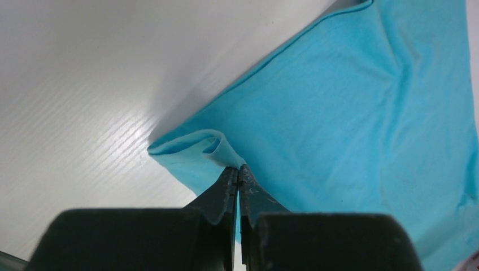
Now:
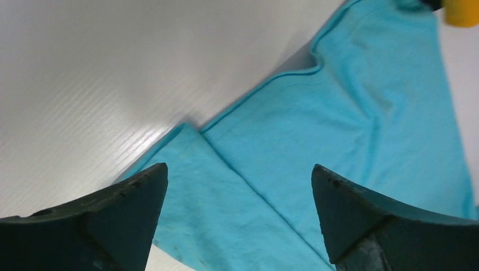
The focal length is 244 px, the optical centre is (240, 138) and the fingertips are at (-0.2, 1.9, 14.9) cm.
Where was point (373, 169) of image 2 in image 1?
[398, 122]
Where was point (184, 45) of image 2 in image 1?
out of view
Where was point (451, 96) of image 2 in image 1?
[469, 53]
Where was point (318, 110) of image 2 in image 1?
[356, 57]
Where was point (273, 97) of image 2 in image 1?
[320, 39]
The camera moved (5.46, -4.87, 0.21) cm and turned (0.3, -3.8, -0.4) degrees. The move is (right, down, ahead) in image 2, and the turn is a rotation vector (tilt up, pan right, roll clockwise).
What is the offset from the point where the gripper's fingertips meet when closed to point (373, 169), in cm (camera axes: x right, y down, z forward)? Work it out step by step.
In image 1: (398, 122)
Lens distortion: small
With the camera's turn undone = (398, 122) rotated by (-0.3, 3.8, 0.4) degrees = (422, 124)
Shift in x = 422 - 373 = 49 px
Pixels from centre = 422 - 240 = 182 px
Depth = (focal length × move right - pixels from centre × move ahead) / shift = (244 × 5.46 - 182 × 0.21) / 49 = (1332.24 - 38.22) / 49 = 1294.02 / 49 = 26.4 cm
Right of the camera = (x - centre x) × depth / focal length = (373 - 240) × 26.4 / 244 = 14.4 cm
Down from the camera = (y - centre y) × depth / focal length = (169 - 138) × 26.4 / 244 = 3.4 cm
From the fingertips = (right, down, depth) - fingertips = (14.4, 3.4, 26.4) - (-0.2, 1.9, 14.9) = (14.6, 1.5, 11.5) cm
Between the fingers? no
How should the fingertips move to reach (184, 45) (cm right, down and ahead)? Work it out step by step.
In image 1: out of view, so can't triangulate
Depth ≈ 16.6 cm
Right of the camera = (x - centre x) × depth / focal length = (184 - 240) × 16.6 / 244 = -3.8 cm
Down from the camera = (y - centre y) × depth / focal length = (45 - 138) × 16.6 / 244 = -6.3 cm
From the fingertips = (right, down, depth) - fingertips = (-3.8, -6.3, 16.6) - (-0.2, 1.9, 14.9) = (-3.6, -8.2, 1.7) cm
Between the fingers? no
